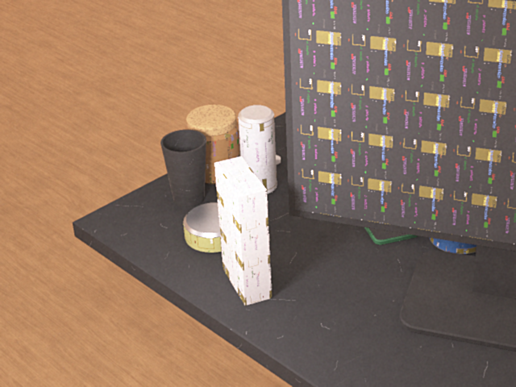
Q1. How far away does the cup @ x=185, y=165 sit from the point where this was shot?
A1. Approximately 1.5 m.

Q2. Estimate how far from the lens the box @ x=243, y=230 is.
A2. Approximately 1.3 m.

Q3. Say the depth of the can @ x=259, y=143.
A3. Approximately 1.5 m.

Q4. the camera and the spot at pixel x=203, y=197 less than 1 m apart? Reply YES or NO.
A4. NO.

